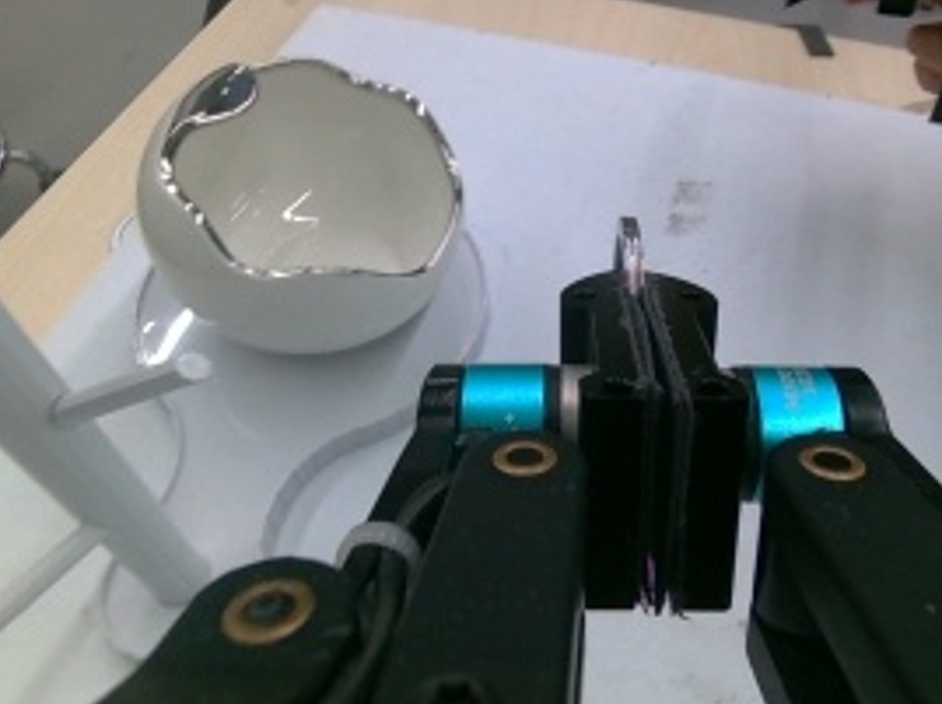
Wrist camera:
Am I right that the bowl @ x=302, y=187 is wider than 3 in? Yes
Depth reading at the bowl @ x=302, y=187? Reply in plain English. 14.5 in, roughly.
